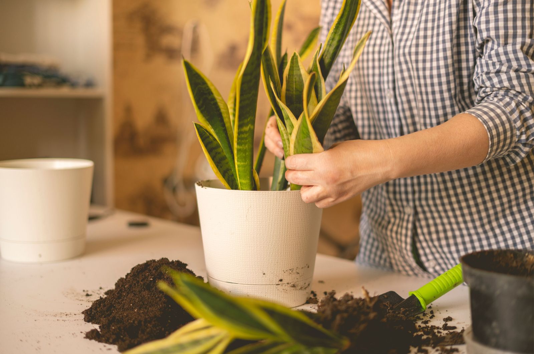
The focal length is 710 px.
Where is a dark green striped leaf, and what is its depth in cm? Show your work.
Pixel: (210, 108)
Opposite edges: (186, 60), (235, 172)
Size in pixels = sqrt((235 - 186)^2 + (172 - 60)^2) = 122 px
Physical size ≈ 17.4 cm
Depth = focal length * physical size / size in pixels = 710 * 17.4 / 122 = 101.3 cm
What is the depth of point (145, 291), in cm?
96.5
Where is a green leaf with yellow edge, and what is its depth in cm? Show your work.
Pixel: (224, 310)
Opposite edges: (169, 273), (279, 337)
Size in pixels = sqrt((279 - 169)^2 + (337 - 273)^2) = 127 px
Physical size ≈ 13.3 cm
Depth = focal length * physical size / size in pixels = 710 * 13.3 / 127 = 74.4 cm
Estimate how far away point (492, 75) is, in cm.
110.9
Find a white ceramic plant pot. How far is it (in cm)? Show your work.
Pixel: (259, 241)
Opposite edges: (196, 189), (309, 284)
Size in pixels = sqrt((309 - 196)^2 + (284 - 189)^2) = 148 px
Physical size ≈ 20.9 cm
Depth = focal length * physical size / size in pixels = 710 * 20.9 / 148 = 100.3 cm
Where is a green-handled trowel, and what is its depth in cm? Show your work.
Pixel: (425, 293)
Opposite edges: (393, 307), (461, 276)
Size in pixels = sqrt((461 - 393)^2 + (307 - 276)^2) = 75 px
Physical size ≈ 10.6 cm
Depth = focal length * physical size / size in pixels = 710 * 10.6 / 75 = 100.3 cm
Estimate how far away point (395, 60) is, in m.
1.287
